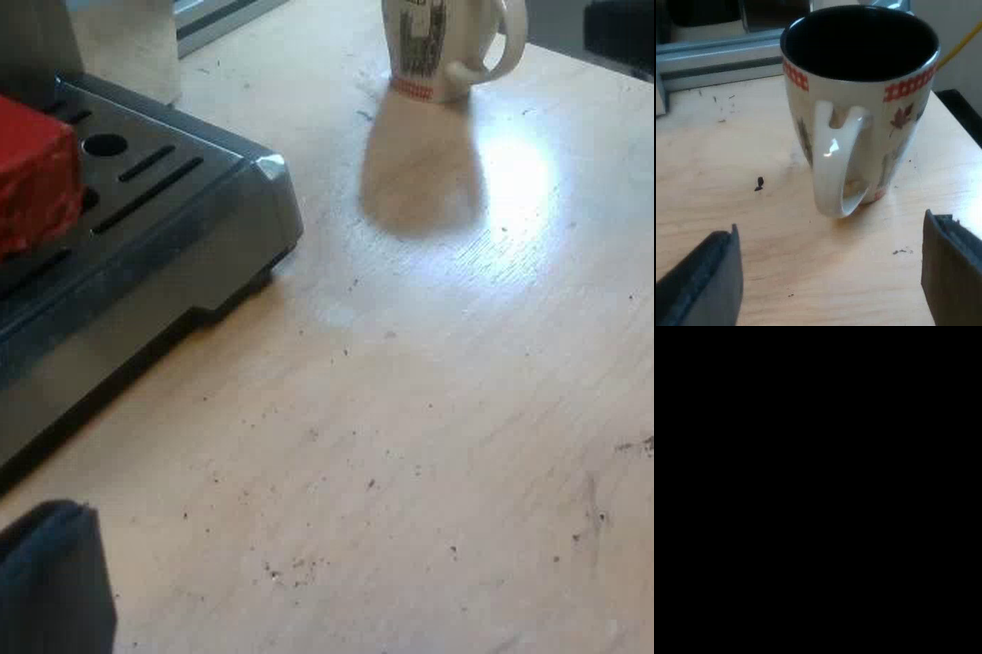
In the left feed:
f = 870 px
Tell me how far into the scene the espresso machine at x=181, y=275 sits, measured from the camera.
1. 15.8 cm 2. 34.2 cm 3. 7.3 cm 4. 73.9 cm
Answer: 2
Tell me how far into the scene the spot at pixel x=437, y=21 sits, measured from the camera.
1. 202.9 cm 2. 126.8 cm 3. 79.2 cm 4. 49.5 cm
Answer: 4
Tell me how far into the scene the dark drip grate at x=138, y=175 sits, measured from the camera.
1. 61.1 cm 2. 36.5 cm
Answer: 2
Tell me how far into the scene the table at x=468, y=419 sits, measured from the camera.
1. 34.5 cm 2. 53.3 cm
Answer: 1
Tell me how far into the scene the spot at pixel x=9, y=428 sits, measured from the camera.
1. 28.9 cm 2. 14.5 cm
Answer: 1
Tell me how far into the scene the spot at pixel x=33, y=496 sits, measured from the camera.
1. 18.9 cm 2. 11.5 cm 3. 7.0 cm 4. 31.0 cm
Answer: 4
